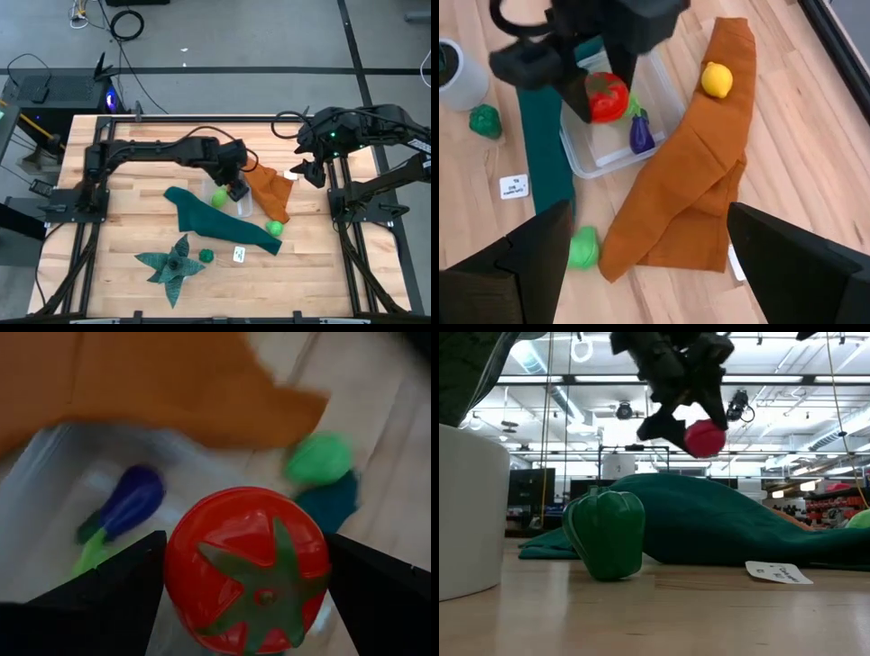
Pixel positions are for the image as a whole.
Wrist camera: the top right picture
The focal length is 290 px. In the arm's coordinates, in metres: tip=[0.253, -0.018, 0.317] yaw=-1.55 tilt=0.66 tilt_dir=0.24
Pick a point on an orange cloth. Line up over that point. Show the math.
Orange cloth: pixel (694, 171)
Where the gripper would land: (663, 239)
Gap right in the image ≈ 0.044 m
Gap up in the image ≈ 0.085 m
Image right, in the arm's axes = (cos(yaw), sin(yaw)) = (cos(-1.55), sin(-1.55)) = (0.021, -1.000)
Image up, in the arm's axes = (-sin(yaw), cos(yaw)) = (1.000, 0.021)
Move = gap right × image right + gap up × image up = 0.044 × (0.021, -1.000) + 0.085 × (1.000, 0.021) = (0.086, -0.042) m
Goal = tip + move = (0.253, -0.018) + (0.086, -0.042) = (0.339, -0.060) m
Distance to move = √(0.086² + (-0.042)²) = 0.096 m
Lined up to begin with (within 0.02 m)? 0.096 ≥ 0.02, so no
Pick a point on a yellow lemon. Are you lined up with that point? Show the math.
Yellow lemon: pixel (717, 78)
Where the gripper would land: (663, 239)
Gap right in the image ≈ 0.086 m
Gap up in the image ≈ 0.226 m
Image right, in the arm's axes = (cos(yaw), sin(yaw)) = (cos(-1.55), sin(-1.55)) = (0.021, -1.000)
Image up, in the arm's axes = (-sin(yaw), cos(yaw)) = (1.000, 0.021)
Move = gap right × image right + gap up × image up = 0.086 × (0.021, -1.000) + 0.226 × (1.000, 0.021) = (0.228, -0.081) m
Goal = tip + move = (0.253, -0.018) + (0.228, -0.081) = (0.481, -0.099) m
Distance to move = √(0.228² + (-0.081)²) = 0.242 m
Lined up (within 0.02 m)? 0.242 ≥ 0.02, so no
